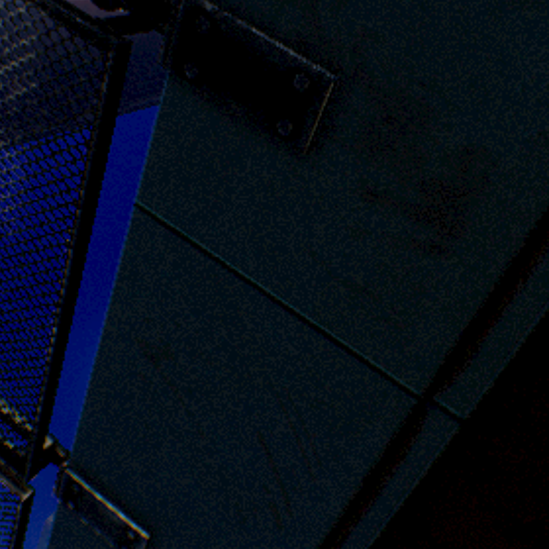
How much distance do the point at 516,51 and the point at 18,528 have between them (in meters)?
3.45

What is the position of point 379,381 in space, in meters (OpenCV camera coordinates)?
(0.37, 0.35, 2.15)

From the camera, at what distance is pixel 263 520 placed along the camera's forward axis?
9.20ft

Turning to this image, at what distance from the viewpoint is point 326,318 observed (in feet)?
7.08

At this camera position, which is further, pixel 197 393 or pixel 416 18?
pixel 197 393

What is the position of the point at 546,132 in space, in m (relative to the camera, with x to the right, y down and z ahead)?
(0.70, -0.37, 1.52)

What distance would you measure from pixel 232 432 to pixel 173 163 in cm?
113

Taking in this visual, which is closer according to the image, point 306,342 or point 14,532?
point 306,342

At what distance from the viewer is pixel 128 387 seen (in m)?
2.91

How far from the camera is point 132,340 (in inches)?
109

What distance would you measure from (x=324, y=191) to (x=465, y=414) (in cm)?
87

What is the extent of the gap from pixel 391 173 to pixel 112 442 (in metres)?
2.03

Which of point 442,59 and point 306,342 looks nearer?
point 442,59

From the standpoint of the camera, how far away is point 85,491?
341 centimetres

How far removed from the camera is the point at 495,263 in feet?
5.73

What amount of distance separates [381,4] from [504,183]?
587mm

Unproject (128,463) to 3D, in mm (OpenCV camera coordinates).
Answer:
(-658, 868, 3158)

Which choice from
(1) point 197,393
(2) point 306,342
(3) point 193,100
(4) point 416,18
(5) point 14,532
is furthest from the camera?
(5) point 14,532

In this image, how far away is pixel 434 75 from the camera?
5.27ft

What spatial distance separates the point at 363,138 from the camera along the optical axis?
5.89 ft

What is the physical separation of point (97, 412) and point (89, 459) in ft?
1.13

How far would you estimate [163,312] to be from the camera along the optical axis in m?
2.58

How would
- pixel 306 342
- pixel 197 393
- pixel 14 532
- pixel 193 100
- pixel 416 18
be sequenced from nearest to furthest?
1. pixel 416 18
2. pixel 193 100
3. pixel 306 342
4. pixel 197 393
5. pixel 14 532
